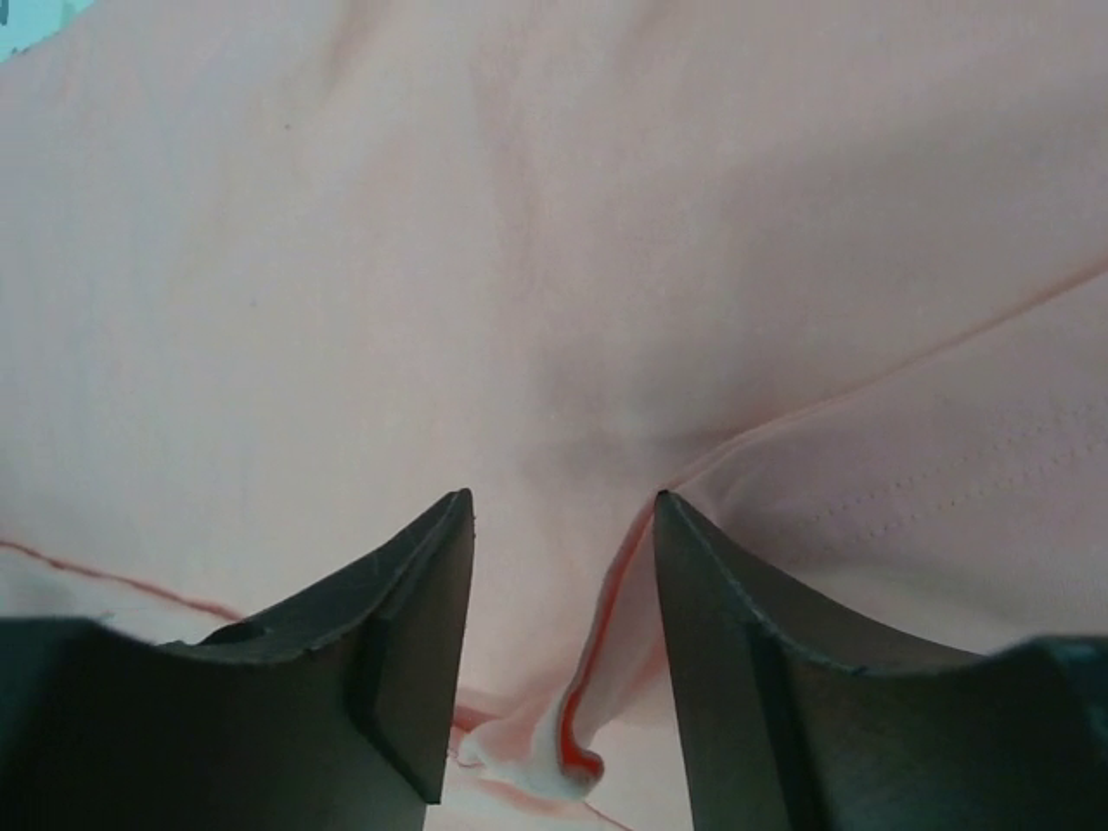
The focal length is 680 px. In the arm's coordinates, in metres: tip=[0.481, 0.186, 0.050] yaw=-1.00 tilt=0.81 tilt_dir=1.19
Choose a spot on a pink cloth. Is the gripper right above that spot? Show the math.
Pink cloth: at (755, 255)
Going straight down, the gripper lands at: (631, 468)
Gap right in the image ≈ 0.030 m
Gap up in the image ≈ 0.053 m
Image right, in the arm's axes = (cos(yaw), sin(yaw)) = (cos(-1.00), sin(-1.00)) = (0.540, -0.841)
Image up, in the arm's axes = (-sin(yaw), cos(yaw)) = (0.841, 0.540)
Move = gap right × image right + gap up × image up = 0.030 × (0.540, -0.841) + 0.053 × (0.841, 0.540) = (0.061, 0.003) m
Target = tip + move = (0.481, 0.186) + (0.061, 0.003) = (0.542, 0.189) m
Length of the move = √(0.061² + 0.003²) = 0.061 m
Lined up (within 0.02 m)? 0.061 ≥ 0.02, so no
